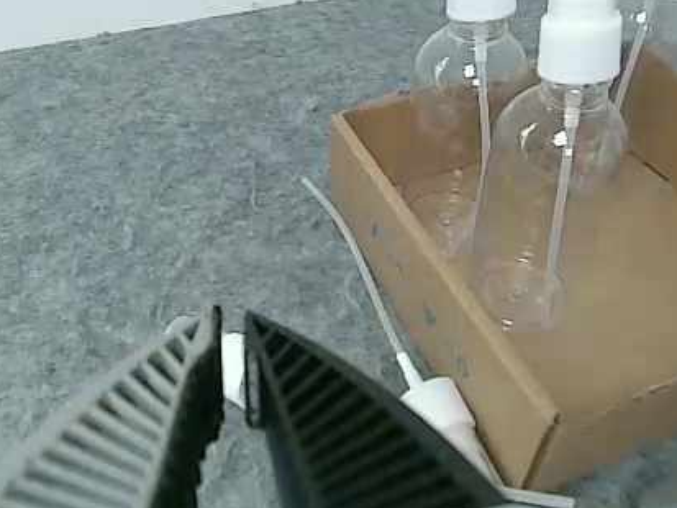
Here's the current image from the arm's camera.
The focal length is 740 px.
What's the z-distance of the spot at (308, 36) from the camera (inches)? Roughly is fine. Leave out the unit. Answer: 14
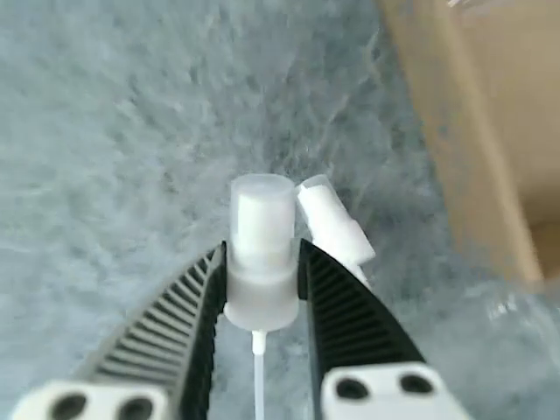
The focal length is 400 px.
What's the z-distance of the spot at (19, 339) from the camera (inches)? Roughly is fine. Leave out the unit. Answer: 7
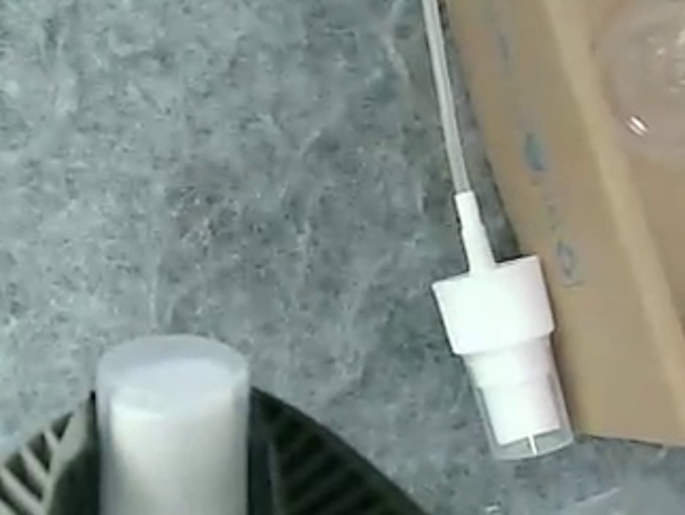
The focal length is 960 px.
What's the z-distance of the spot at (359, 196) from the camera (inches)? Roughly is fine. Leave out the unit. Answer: 8
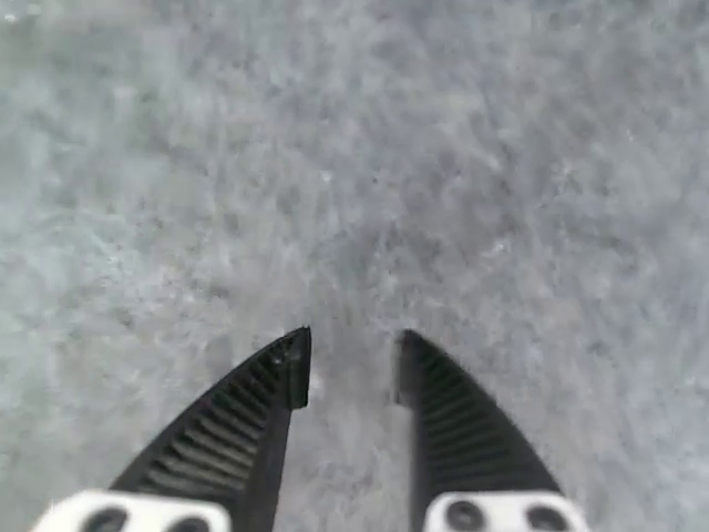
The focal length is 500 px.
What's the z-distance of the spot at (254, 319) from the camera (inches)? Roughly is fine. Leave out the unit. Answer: 5
